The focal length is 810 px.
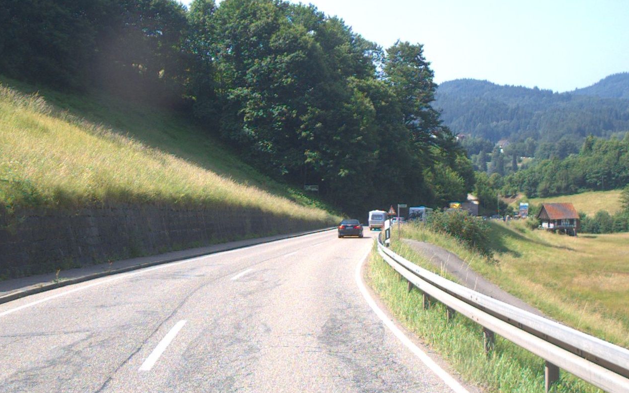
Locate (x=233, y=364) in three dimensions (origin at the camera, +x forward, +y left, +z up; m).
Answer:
(8.48, 0.86, -1.70)

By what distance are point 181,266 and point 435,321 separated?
614 inches

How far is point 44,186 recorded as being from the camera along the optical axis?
22.4m

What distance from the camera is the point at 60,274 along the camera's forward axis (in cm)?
2110

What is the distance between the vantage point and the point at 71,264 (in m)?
23.1

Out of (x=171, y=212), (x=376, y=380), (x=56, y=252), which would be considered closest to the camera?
(x=376, y=380)

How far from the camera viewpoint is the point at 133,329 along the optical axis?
36.5ft

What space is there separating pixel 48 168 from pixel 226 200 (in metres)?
22.2

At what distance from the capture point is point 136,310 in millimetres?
13253

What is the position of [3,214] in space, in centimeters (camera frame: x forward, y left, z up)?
(1940, 764, -42)

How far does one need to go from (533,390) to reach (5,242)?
52.2 feet

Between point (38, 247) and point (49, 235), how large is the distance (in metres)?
1.01

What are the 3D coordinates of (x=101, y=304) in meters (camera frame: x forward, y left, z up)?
(14.32, 3.84, -1.86)

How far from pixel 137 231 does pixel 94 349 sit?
20163 millimetres

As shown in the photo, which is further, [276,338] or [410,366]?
[276,338]

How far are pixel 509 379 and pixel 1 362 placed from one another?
532cm

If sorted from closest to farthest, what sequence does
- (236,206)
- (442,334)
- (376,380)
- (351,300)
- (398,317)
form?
(376,380), (442,334), (398,317), (351,300), (236,206)

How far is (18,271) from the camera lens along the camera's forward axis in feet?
64.2

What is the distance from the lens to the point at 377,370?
826cm

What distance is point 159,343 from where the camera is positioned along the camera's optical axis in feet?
32.3

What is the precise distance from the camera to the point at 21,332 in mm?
10853

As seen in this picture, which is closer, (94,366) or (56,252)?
(94,366)
